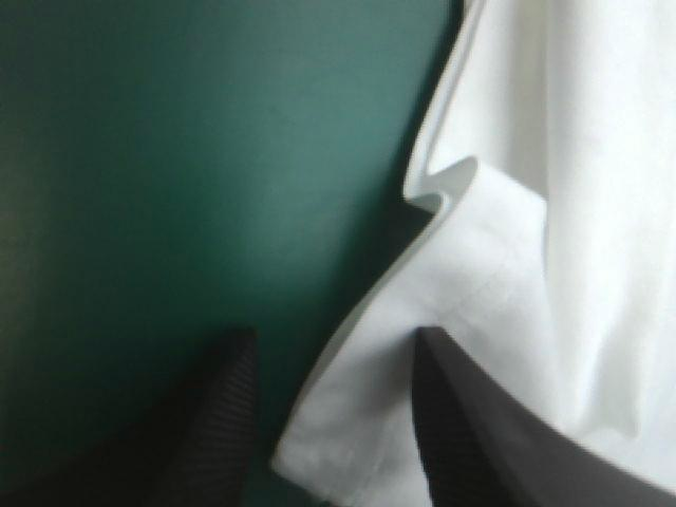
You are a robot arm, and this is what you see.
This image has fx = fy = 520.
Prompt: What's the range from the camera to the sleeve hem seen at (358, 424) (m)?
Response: 0.122 m.

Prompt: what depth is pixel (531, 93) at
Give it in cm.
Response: 13.2 cm.

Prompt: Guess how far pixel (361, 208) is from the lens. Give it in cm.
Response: 12.6 cm.

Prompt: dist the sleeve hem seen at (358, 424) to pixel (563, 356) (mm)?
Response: 60 mm.

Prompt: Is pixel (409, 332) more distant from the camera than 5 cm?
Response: Yes.

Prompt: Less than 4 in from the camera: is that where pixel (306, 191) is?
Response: No.

